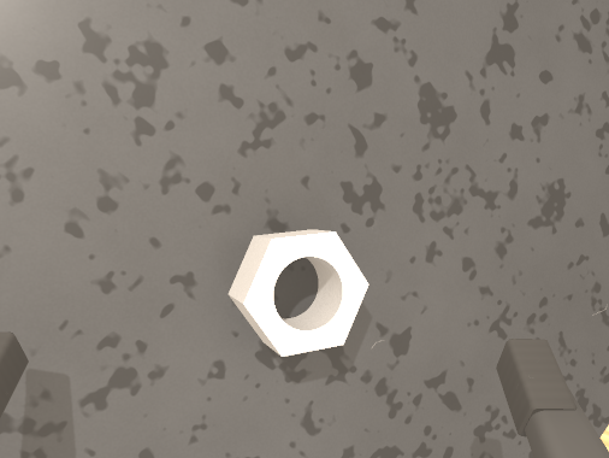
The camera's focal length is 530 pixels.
find the forward offset of the nut from the fingertips along the approach axis
[centimeters] Number only.
3.3
Which side of the fingers is the nut on, and how far over? [centimeters] Number only. Count right as positive.
1.6
On which side, left or right, of the fingers is point (x=208, y=222)?
left
Which way is point (x=89, y=260) from the fingertips, left or right, and how far? [centimeters] Number only. Use signs: + is right.
-4.7
Would the hand remain short of point (x=146, y=192) following a 2.1 cm forward move along its axis? (Y/N)
Y.
